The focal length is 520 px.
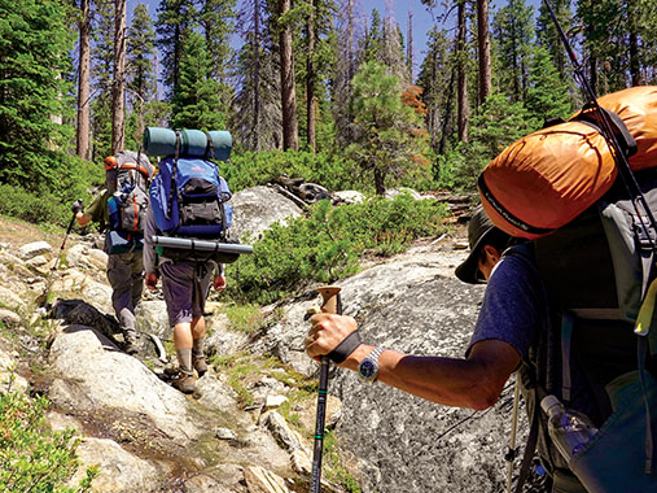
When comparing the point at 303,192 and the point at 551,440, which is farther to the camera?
the point at 303,192

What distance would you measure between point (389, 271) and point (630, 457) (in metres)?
4.74

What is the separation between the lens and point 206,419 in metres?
4.40

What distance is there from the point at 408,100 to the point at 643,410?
1936cm

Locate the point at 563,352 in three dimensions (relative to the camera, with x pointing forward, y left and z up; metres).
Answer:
(1.56, -0.68, -0.31)

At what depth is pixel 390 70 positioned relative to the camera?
32.6 meters

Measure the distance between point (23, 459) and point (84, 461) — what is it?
1163mm

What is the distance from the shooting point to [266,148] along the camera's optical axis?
27859 mm

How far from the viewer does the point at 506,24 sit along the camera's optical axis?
44.5 m

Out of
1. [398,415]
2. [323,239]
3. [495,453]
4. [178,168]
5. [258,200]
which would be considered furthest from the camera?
[258,200]

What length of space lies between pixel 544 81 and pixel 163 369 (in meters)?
22.4

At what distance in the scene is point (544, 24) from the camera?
156 feet

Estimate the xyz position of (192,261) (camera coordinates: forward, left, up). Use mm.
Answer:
(4840, 1276, -140)

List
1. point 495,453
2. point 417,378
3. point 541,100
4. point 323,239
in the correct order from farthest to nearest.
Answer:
1. point 541,100
2. point 323,239
3. point 495,453
4. point 417,378

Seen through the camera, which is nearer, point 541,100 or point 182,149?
point 182,149

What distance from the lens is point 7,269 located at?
6887mm

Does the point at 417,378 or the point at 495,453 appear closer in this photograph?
the point at 417,378

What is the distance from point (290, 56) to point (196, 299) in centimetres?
1290

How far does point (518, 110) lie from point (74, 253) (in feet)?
35.1

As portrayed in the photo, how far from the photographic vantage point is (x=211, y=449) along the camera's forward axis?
388 centimetres

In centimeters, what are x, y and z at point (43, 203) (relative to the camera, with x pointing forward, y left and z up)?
(1187, 664, 101)

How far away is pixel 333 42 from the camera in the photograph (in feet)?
98.9

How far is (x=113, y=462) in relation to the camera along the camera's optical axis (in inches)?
122
